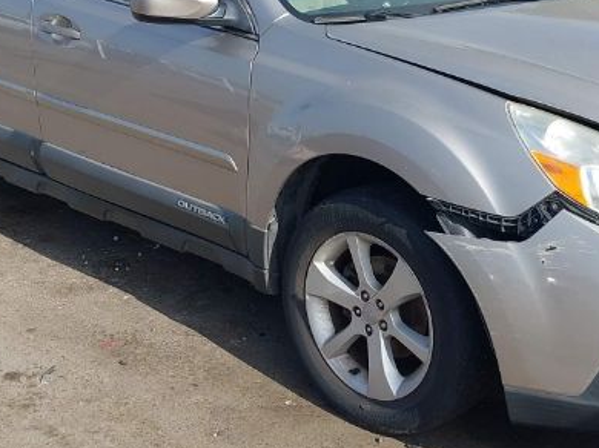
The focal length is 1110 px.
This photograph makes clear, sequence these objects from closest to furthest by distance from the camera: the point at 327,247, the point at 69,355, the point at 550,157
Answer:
the point at 550,157
the point at 327,247
the point at 69,355

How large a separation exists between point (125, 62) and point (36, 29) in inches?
24.3

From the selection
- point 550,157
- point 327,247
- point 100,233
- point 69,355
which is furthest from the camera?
point 100,233

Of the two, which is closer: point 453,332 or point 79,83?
point 453,332

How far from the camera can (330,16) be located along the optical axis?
366cm

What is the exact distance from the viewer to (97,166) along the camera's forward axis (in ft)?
14.2

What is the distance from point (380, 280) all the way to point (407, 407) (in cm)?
39

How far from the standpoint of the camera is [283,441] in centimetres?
350

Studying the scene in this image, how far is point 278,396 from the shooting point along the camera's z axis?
12.4ft

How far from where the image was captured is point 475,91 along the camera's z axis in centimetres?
311

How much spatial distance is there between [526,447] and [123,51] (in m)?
1.98

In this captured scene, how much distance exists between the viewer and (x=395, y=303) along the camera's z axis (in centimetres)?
330

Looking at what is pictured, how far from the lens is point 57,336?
4.27 m

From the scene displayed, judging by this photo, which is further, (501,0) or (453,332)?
(501,0)

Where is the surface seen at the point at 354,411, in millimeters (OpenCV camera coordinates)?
(173, 583, 3508)

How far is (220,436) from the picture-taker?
11.6 feet

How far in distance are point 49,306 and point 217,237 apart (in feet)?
3.21

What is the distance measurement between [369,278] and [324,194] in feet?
1.22

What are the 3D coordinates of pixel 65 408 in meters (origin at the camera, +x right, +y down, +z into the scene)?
(-0.75, 0.59, 3.74)

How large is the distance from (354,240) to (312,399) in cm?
65

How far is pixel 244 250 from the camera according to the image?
381 cm

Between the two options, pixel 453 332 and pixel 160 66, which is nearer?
pixel 453 332

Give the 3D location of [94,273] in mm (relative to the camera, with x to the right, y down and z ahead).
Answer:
(-867, 207, 4856)
